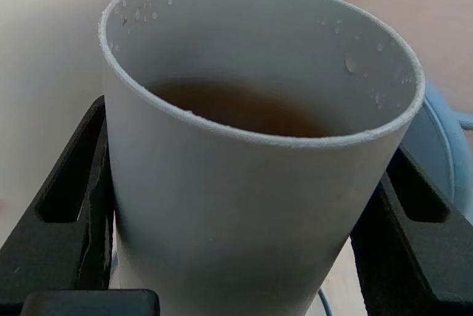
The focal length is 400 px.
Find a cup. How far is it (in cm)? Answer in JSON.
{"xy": [242, 200], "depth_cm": 6.9}
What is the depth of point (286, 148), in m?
0.062
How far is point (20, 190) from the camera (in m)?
0.149
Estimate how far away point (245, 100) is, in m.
0.127
